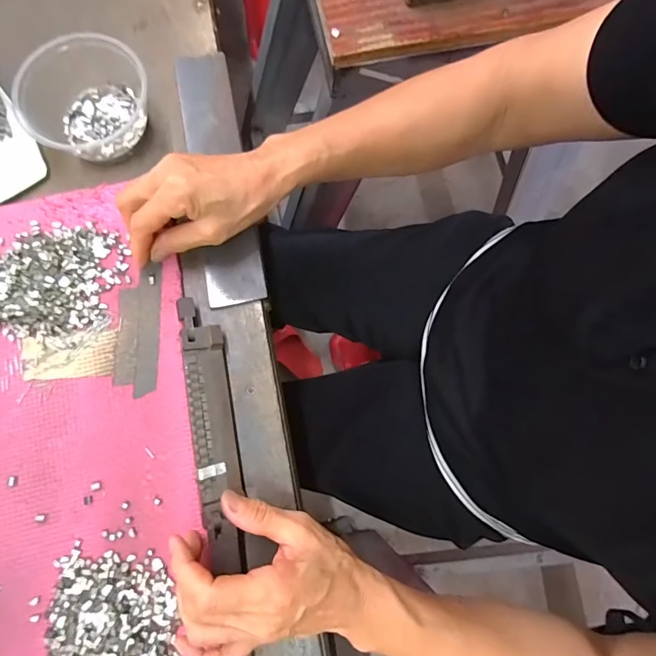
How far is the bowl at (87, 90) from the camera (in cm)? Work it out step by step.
Endpoints: (11, 98), (147, 98)
Actual size ≈ 12.0 cm
Apparent size = 147 - 11 = 136 px
Focal length ≈ 410 px
Distance from the camera = focal length × actual size / apparent size = 410 × 12.0 / 136 = 36.2 cm
